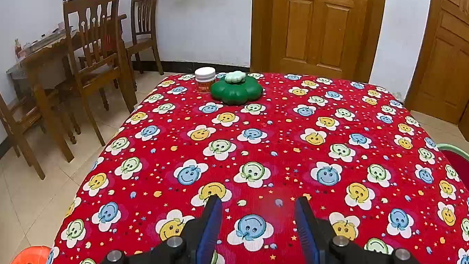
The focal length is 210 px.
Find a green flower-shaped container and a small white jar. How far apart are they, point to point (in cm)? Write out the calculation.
Green flower-shaped container: at (236, 89), depth ~ 35.9 cm
Small white jar: at (205, 79), depth ~ 37.8 cm
Gap in the image plane ~ 6.9 cm
Depth gap = 37.8 - 35.9 = 1.9 cm
Distance = sqrt(gap in the image plane**2 + depth gap**2) = sqrt(6.9**2 + 1.9**2) = 7.2 cm
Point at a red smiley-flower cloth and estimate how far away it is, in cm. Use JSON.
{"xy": [281, 139], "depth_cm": 28.8}
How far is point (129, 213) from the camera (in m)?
0.186
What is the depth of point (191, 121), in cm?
31.7
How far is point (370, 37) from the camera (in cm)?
125.2
